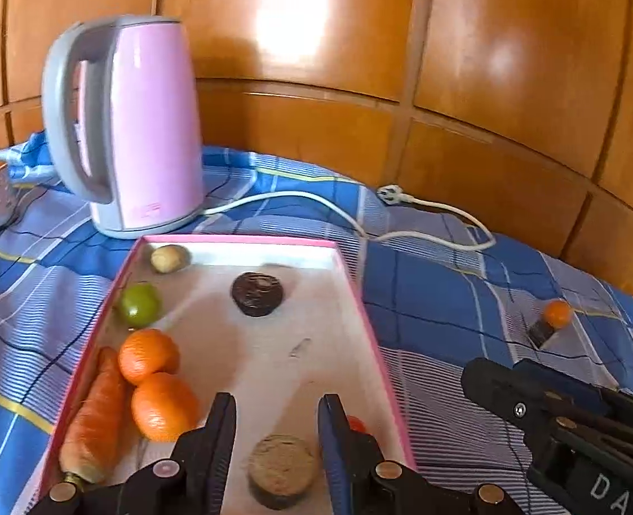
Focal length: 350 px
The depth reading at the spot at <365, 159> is 0.52 m.
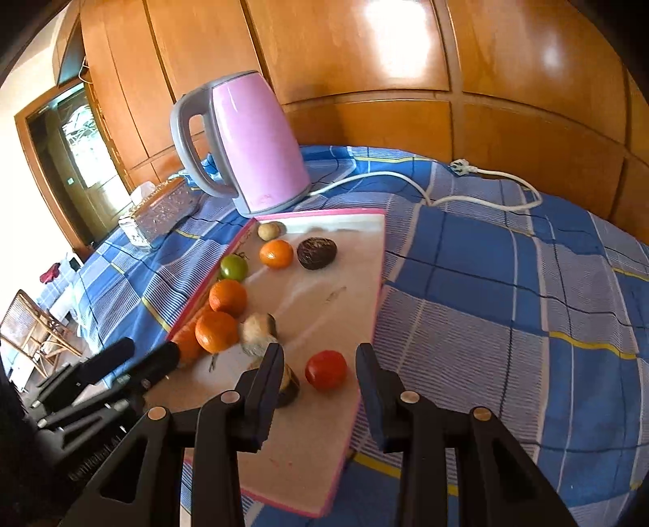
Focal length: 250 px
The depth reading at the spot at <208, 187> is 0.32 m.
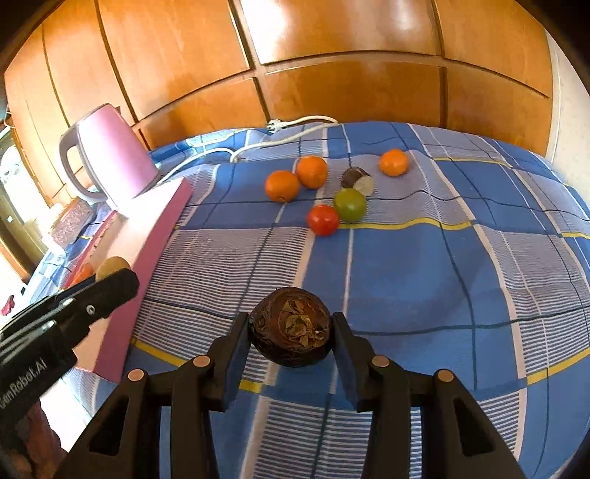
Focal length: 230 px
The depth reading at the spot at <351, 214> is 0.20 m.
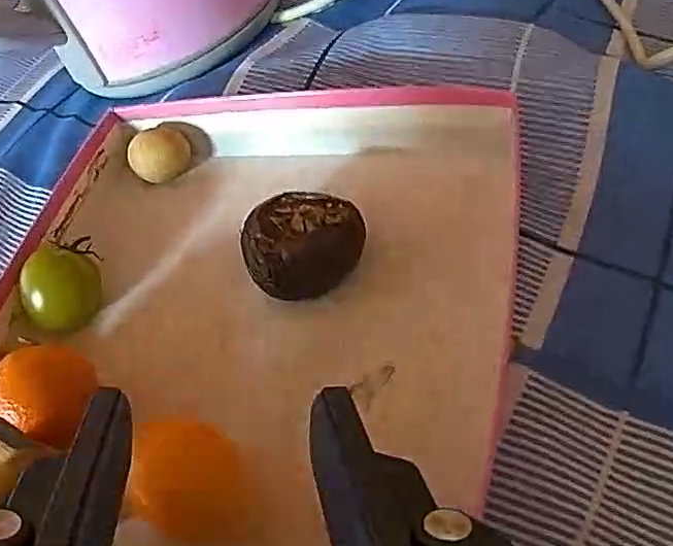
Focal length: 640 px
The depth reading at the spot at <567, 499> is 0.17 m.
